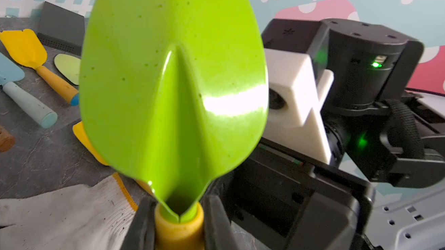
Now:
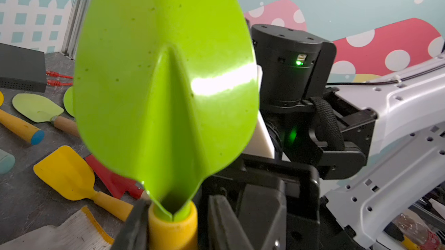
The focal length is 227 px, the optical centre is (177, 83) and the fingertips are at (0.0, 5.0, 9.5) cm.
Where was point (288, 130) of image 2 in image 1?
[354, 133]
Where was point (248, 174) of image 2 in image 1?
[317, 182]
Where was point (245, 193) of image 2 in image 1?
[312, 199]
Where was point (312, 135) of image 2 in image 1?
[383, 140]
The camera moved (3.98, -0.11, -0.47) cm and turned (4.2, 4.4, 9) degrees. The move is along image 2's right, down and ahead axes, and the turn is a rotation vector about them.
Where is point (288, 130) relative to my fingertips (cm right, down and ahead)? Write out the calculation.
Same point in image 1: (354, 133)
Lens distortion: small
With the camera's turn undone = (354, 133) rotated by (-4.2, -4.4, -9) degrees = (336, 121)
Disparity in x = 336 − 288 = 48 px
Pixels from centre = 336 − 177 = 159 px
Depth = (focal length × move right − pixels from centre × move ahead) / disparity = (227 × 3.98 − 159 × (-0.47)) / 48 = (903.46 − (-74.73)) / 48 = 978.19 / 48 = 20.4 cm
Right of the camera ≈ 10.0 cm
Down from the camera ≈ 3.9 cm
From the fingertips = (right, down, depth) − fingertips = (10.0, 3.9, 20.4) − (0.0, 5.0, 9.5) = (10.0, -1.1, 10.9) cm
If I closed now, would that point be between the fingertips? no
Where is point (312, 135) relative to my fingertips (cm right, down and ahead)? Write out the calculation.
Same point in image 1: (383, 140)
Lens distortion: small
With the camera's turn undone = (383, 140) rotated by (-4.2, -4.4, -9) degrees = (363, 123)
Disparity in x = 363 − 312 = 51 px
Pixels from centre = 363 − 177 = 186 px
Depth = (focal length × move right − pixels from centre × move ahead) / disparity = (227 × 3.98 − 186 × (-0.47)) / 51 = (903.46 − (-87.42)) / 51 = 990.88 / 51 = 19.4 cm
Right of the camera ≈ 11.5 cm
Down from the camera ≈ 4.2 cm
From the fingertips = (right, down, depth) − fingertips = (11.5, 4.2, 19.4) − (0.0, 5.0, 9.5) = (11.5, -0.8, 9.9) cm
If I closed now, would that point be between the fingertips? no
